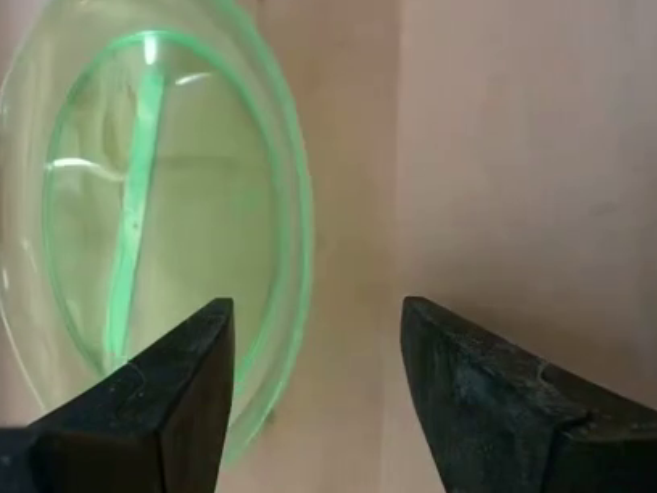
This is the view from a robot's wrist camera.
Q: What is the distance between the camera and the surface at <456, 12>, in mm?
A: The z-distance from the camera to the surface at <456, 12> is 106 mm.
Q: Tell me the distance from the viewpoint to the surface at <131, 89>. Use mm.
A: The z-distance from the camera to the surface at <131, 89> is 162 mm.
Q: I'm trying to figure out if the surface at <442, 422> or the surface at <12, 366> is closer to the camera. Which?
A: Checking the surface at <442, 422> against the surface at <12, 366>, the one with less depth is the surface at <442, 422>.
